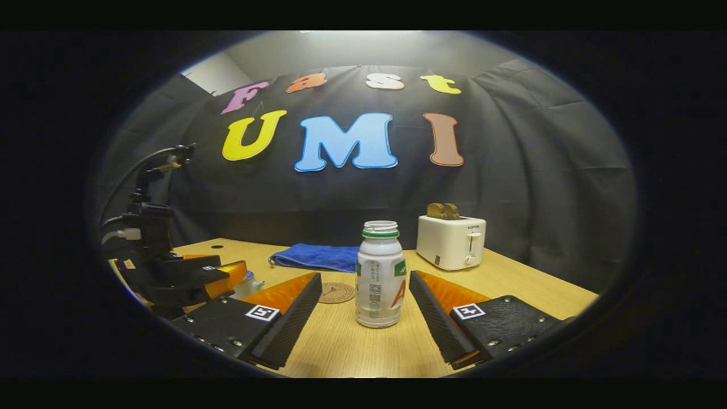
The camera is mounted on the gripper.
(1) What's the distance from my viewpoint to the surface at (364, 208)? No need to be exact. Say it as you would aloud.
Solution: Six hundred twelve millimetres.
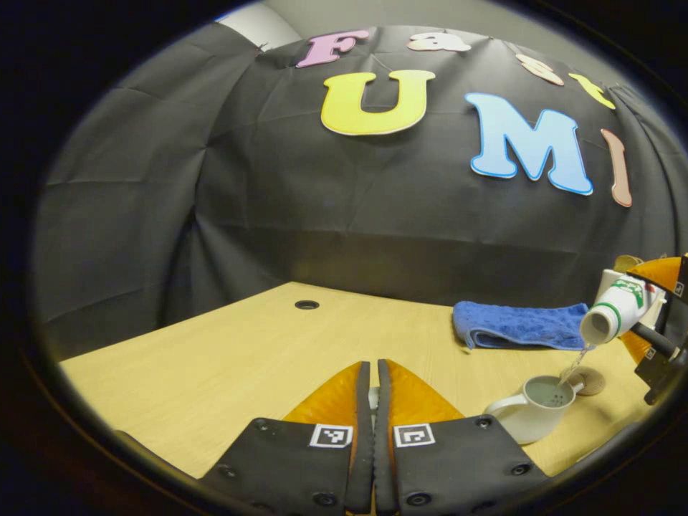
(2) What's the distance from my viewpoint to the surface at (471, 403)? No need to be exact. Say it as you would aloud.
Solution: One hundred eighty-six millimetres.
